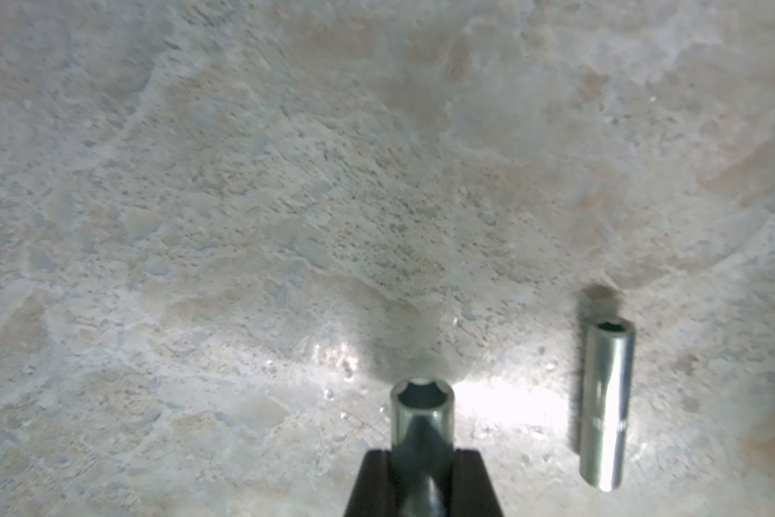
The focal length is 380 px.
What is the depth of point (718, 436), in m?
0.114
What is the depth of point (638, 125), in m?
0.093
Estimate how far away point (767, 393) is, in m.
0.110
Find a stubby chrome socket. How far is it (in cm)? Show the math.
Pixel: (611, 334)
Edges: (596, 487), (611, 318)
Size in the image = √((611 - 596)² + (487 - 318)²) = 170 px
True size ≈ 4.7 cm
Depth = focal length × true size / size in the image = 380 × 4.7 / 170 = 10.5 cm
